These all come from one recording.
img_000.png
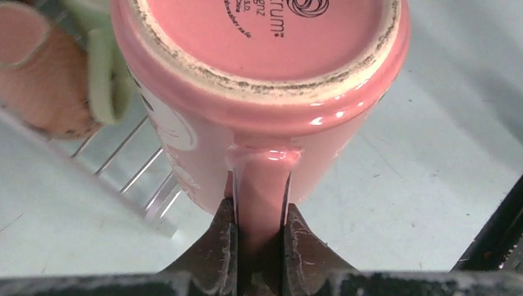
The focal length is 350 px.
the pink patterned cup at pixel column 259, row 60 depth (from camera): 8.8 cm.
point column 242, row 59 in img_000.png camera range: 8.7 cm.
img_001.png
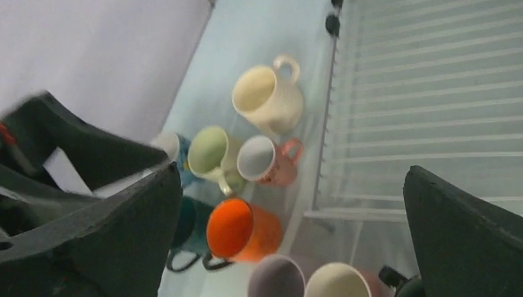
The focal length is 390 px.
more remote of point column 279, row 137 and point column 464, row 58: Point column 279, row 137.
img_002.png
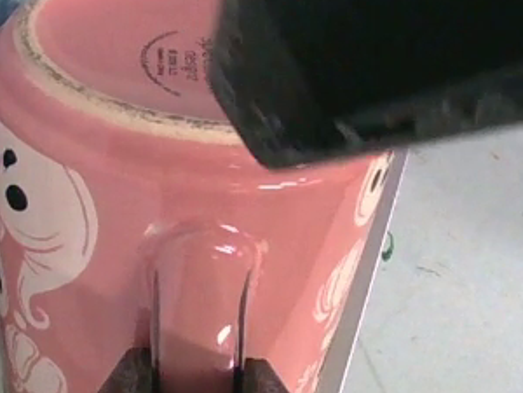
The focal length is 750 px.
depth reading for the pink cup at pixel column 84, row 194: 13.0 cm.
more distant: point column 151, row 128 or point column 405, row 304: Point column 405, row 304.
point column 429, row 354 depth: 30.4 cm.
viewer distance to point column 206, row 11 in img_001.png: 102.5 cm.
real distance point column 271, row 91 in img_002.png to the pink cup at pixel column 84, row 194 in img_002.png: 7.0 cm.
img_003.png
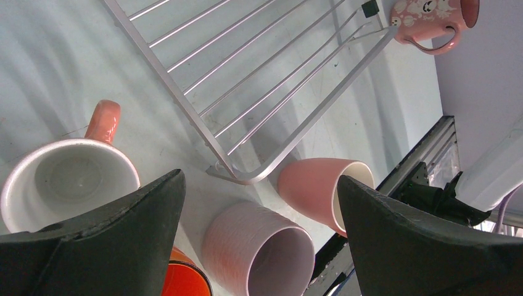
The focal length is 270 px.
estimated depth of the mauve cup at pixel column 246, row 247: 24.9 cm.
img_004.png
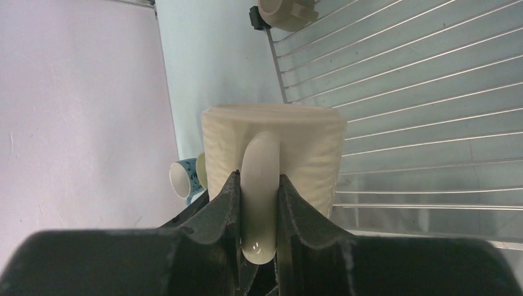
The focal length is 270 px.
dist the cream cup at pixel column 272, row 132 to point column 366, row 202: 32.5 cm.
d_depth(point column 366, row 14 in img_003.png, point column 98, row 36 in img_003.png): 12.9 cm.
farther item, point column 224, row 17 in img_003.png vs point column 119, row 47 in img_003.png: Point column 224, row 17 in img_003.png.
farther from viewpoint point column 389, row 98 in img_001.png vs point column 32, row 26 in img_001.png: Point column 32, row 26 in img_001.png.
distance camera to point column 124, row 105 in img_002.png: 12.7 cm.
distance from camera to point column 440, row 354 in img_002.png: 30.4 cm.
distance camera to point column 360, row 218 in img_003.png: 11.2 cm.
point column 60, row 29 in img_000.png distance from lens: 22.5 cm.
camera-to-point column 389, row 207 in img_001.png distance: 53.5 cm.
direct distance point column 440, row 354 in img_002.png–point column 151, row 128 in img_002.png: 21.5 cm.
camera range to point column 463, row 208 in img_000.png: 35.2 cm.
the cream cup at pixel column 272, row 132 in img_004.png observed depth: 14.2 cm.
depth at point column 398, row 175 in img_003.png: 56.2 cm.
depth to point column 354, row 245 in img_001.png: 54.7 cm.
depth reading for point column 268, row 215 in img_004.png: 11.7 cm.
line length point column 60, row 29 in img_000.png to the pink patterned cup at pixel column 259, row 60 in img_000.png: 19.2 cm.
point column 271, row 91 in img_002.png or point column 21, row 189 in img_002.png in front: Point column 271, row 91 in img_002.png.
